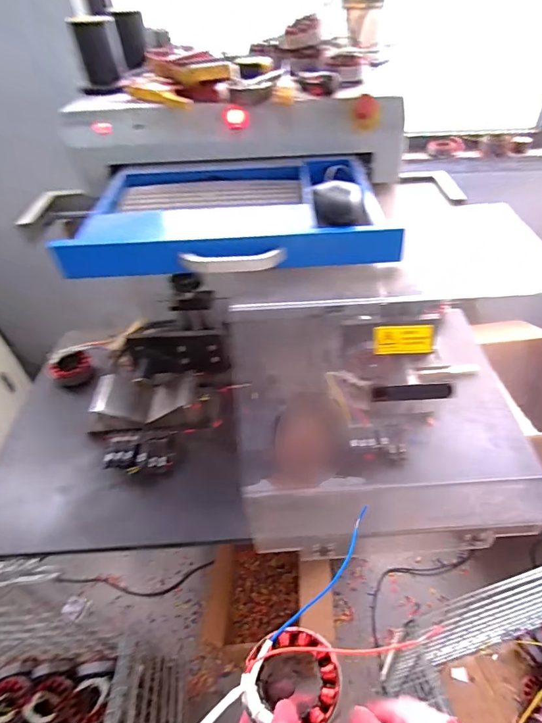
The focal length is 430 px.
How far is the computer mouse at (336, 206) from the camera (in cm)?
60.7
